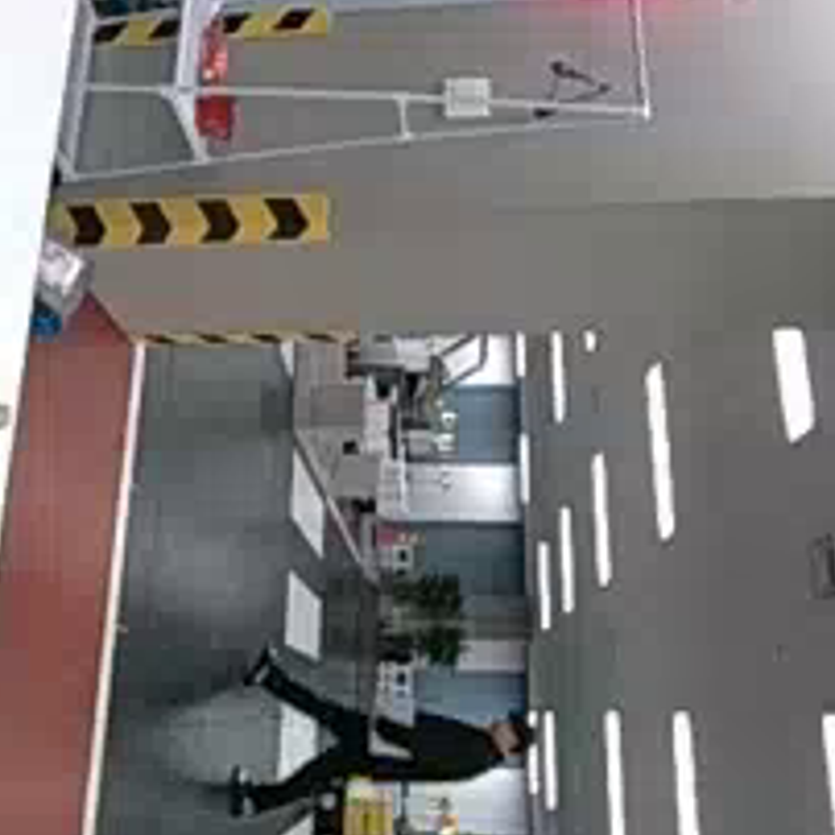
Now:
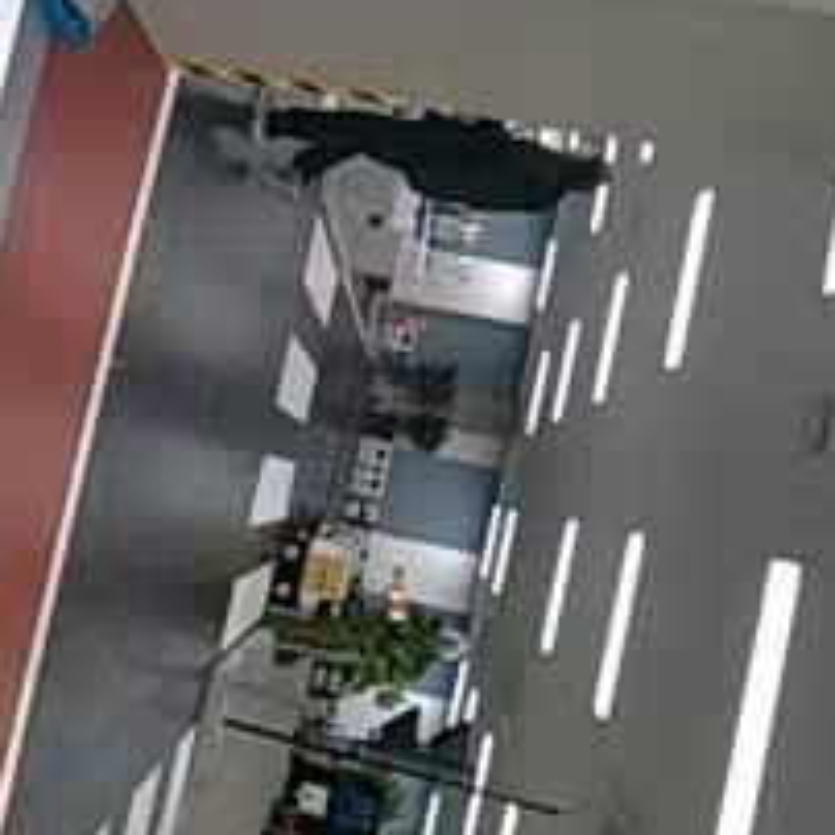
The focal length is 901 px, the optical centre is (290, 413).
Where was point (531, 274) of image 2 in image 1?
[509, 471]
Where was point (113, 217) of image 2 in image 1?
[101, 487]
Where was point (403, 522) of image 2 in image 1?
[437, 747]
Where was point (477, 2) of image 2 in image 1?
[404, 243]
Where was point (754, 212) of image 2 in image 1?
[705, 375]
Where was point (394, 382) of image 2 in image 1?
[399, 601]
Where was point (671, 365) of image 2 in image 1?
[666, 534]
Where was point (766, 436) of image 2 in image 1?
[778, 587]
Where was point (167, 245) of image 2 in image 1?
[156, 506]
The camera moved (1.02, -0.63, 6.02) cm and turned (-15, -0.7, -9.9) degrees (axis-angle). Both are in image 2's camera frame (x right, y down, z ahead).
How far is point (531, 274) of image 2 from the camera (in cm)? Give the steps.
Match in image 1: (509, 471)
Lens distortion: small
Without the rotation = (509, 471) rotated by (15, 0.7, 9.9) degrees = (531, 273)
Disparity in y = 273 − 274 = -1 px, too small to triangulate
Depth ≈ 1385.0 cm
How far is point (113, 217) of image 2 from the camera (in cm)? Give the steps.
Match in image 1: (101, 487)
Lens distortion: small
Without the rotation = (101, 487) rotated by (15, 0.7, 9.9) degrees = (120, 217)
Disparity in x = 120 − 113 = 7 px, too small to triangulate
Depth ≈ 291.0 cm
